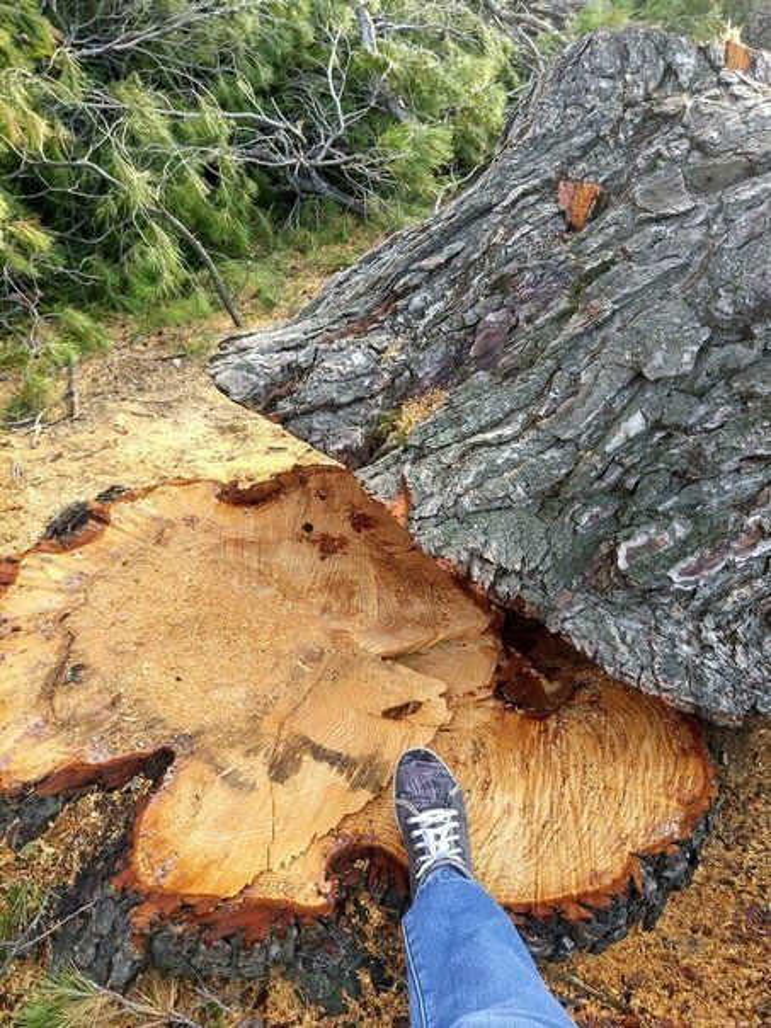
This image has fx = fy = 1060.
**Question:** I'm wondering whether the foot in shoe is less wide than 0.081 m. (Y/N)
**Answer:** N

